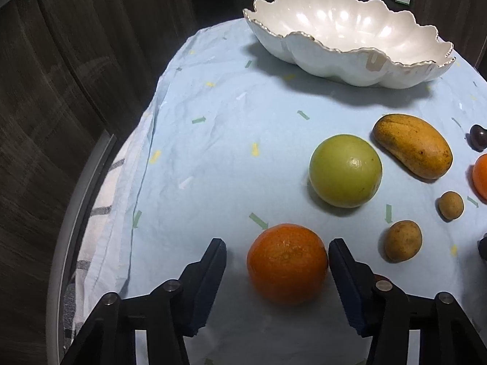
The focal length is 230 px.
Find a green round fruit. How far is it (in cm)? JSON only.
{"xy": [345, 164], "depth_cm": 12.4}
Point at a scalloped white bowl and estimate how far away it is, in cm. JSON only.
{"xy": [343, 38], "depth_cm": 29.0}
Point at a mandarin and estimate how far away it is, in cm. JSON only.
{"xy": [286, 257], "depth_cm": 10.5}
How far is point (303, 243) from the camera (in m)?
0.110
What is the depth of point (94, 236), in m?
0.143
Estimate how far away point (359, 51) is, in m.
0.150
